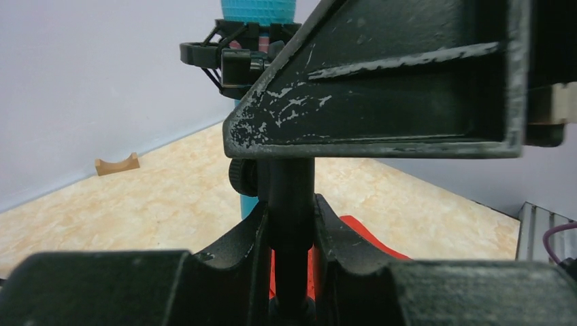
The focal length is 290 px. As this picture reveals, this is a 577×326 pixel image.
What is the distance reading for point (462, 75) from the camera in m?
0.074

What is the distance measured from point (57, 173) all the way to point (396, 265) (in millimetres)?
696

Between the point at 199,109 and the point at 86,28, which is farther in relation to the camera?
the point at 199,109

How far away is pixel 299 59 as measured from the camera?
0.091 metres

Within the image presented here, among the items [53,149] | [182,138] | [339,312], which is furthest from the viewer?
[182,138]

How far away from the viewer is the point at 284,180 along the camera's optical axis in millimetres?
111

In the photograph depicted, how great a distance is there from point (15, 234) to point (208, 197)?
292 millimetres

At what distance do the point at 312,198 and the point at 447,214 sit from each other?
1.765 feet

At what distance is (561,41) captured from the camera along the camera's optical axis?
0.075 meters

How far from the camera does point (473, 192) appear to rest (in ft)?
2.162

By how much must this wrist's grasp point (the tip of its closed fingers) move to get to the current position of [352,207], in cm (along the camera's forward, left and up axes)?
(41.0, -11.3, -6.5)

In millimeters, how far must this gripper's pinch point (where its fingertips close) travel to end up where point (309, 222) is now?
32

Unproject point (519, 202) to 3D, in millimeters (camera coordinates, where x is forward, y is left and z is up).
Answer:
(612, -477, -84)

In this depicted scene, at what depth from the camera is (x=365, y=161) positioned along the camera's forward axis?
2.273ft

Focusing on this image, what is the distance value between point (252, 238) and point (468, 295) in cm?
6.6

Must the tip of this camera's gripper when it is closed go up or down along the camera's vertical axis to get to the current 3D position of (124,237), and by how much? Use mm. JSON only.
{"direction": "down", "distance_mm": 98}

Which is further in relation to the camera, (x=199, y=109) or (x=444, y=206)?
(x=199, y=109)

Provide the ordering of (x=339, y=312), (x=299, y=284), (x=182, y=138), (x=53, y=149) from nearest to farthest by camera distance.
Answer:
1. (x=339, y=312)
2. (x=299, y=284)
3. (x=53, y=149)
4. (x=182, y=138)

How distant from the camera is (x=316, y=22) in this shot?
0.085 m

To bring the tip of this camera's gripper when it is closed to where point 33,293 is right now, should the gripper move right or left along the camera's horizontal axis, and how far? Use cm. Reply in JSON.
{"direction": "left", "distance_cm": 2.8}

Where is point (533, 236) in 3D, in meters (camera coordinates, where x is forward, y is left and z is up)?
(0.527, -0.437, -0.133)

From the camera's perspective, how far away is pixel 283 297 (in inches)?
4.83

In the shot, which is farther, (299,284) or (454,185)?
(454,185)

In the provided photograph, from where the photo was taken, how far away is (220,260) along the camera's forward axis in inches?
2.74

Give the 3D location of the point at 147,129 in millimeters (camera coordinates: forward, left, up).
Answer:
(671, 335, 77)

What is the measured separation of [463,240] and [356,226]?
0.620 ft

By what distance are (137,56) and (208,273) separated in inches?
26.47
